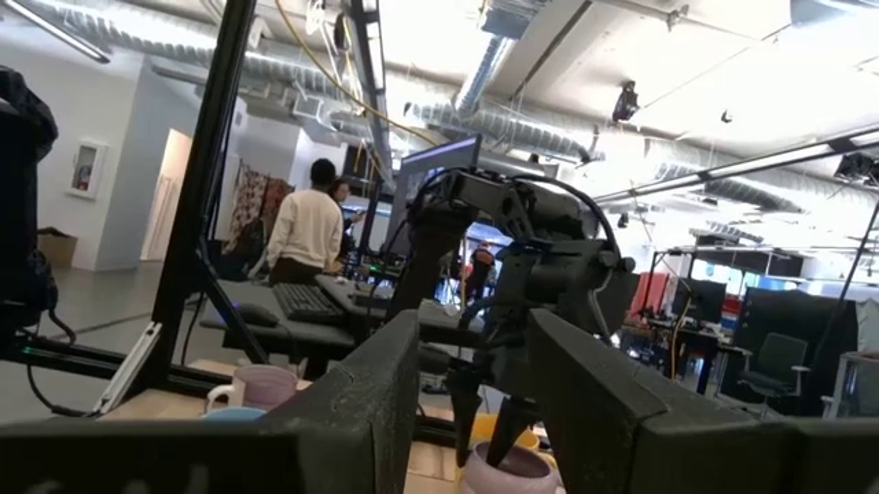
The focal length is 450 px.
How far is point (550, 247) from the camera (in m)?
0.406
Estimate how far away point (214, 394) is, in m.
0.586
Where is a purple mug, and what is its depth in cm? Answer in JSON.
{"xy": [261, 389], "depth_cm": 59.2}
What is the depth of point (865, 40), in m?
2.499
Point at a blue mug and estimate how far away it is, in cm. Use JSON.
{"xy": [242, 410], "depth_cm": 51.2}
